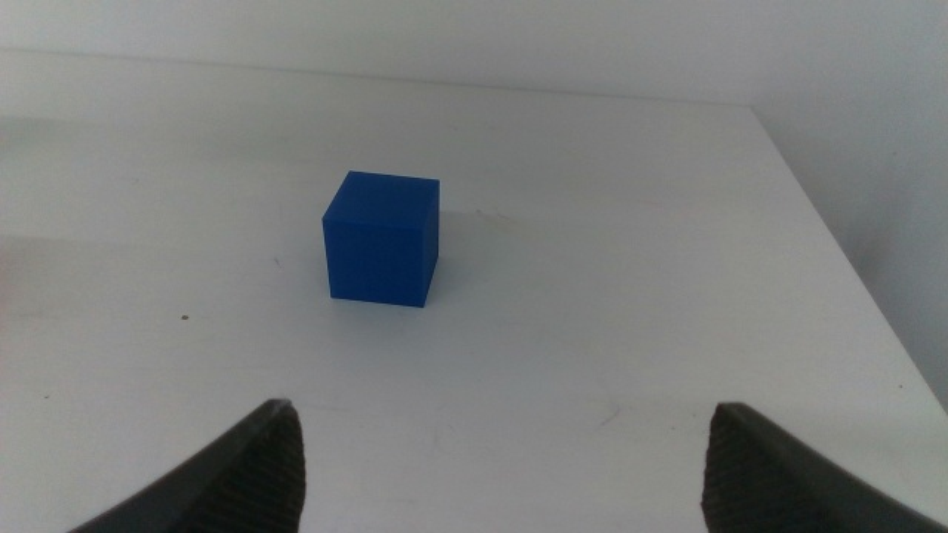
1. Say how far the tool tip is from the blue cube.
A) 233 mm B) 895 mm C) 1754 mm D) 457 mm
A
